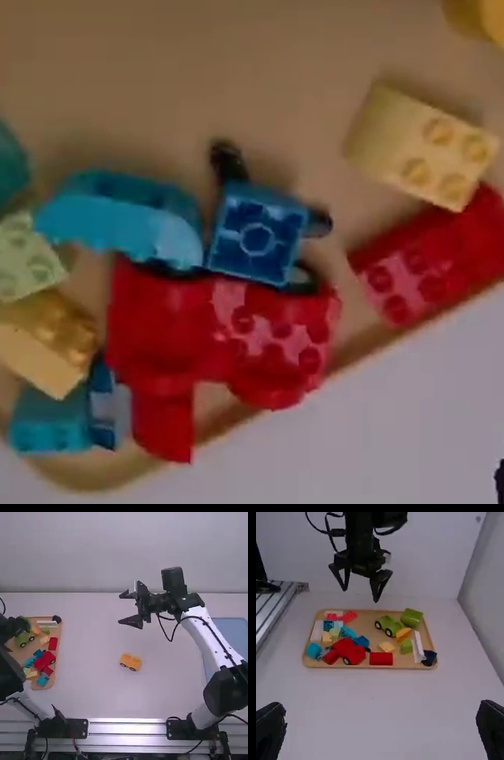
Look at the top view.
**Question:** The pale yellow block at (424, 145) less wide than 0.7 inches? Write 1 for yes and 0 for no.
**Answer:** 0

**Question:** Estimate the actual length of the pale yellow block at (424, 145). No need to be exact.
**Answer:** My estimate is 2 inches.

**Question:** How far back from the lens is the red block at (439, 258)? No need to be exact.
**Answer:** That's 9 inches.

